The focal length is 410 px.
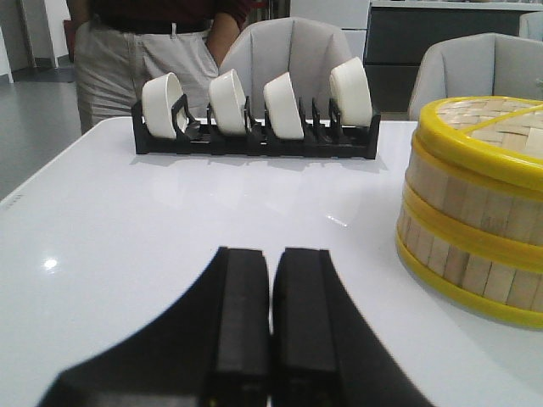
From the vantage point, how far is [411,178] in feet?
1.369

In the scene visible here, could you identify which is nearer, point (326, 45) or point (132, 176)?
point (132, 176)

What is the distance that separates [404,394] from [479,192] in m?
0.306

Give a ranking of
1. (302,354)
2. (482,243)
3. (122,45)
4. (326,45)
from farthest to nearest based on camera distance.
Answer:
(326,45)
(122,45)
(482,243)
(302,354)

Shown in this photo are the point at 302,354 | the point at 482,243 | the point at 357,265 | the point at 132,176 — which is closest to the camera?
the point at 302,354

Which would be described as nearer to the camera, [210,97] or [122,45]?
[210,97]

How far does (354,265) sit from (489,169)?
0.535 ft

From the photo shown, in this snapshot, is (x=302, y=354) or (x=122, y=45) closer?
(x=302, y=354)

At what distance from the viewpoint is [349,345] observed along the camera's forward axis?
0.258ft

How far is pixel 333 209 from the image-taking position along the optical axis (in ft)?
1.767

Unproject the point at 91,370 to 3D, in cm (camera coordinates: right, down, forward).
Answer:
(-2.8, 2.9, 6.5)

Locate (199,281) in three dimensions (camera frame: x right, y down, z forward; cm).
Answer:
(-1.7, 2.2, 9.7)

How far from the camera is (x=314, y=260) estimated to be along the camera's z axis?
0.109 m

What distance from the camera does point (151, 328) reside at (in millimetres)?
78

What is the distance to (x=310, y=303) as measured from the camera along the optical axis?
0.299 ft

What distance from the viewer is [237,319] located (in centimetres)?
8.5

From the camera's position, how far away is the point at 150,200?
21.52 inches

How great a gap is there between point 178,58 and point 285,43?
0.435m

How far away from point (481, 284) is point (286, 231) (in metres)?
0.207

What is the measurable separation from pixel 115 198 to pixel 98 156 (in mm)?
169

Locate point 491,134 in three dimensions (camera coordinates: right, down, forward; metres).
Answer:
(0.181, -0.041, 0.346)

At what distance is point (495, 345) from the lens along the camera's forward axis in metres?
0.336

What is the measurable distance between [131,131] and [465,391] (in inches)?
27.36
